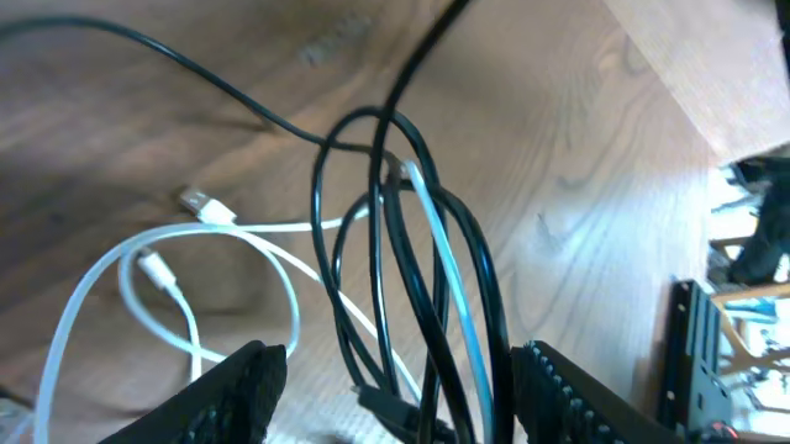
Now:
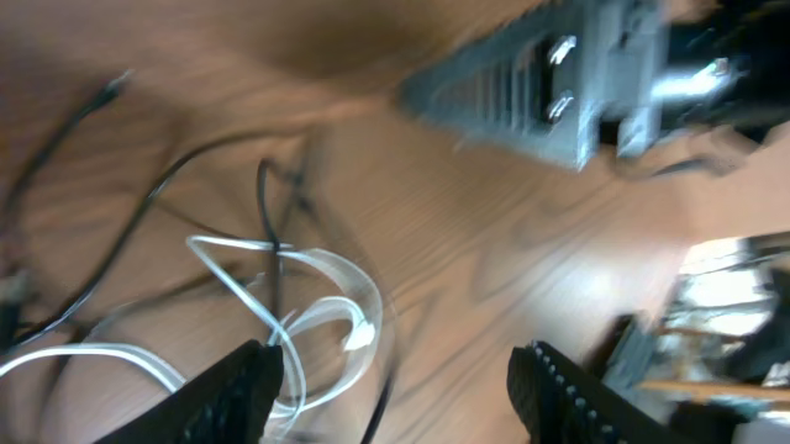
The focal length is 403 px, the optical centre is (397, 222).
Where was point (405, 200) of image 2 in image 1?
hidden
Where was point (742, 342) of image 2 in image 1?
[741, 246]
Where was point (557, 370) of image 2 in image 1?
on the gripper
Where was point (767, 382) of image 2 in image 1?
[779, 276]
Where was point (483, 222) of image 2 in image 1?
[505, 227]
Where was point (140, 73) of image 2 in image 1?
out of view
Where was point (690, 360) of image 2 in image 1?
hidden
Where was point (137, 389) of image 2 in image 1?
out of view
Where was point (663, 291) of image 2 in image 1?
[704, 234]
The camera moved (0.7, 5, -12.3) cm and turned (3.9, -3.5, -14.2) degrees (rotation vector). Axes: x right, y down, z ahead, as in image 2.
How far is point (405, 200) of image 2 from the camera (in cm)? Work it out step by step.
Same point in image 1: hidden, so can't triangulate
Depth ≈ 39.1 cm
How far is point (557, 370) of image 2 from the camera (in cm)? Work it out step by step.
Same point in image 1: it moves with the camera, so can't triangulate
Depth ≈ 7.7 cm
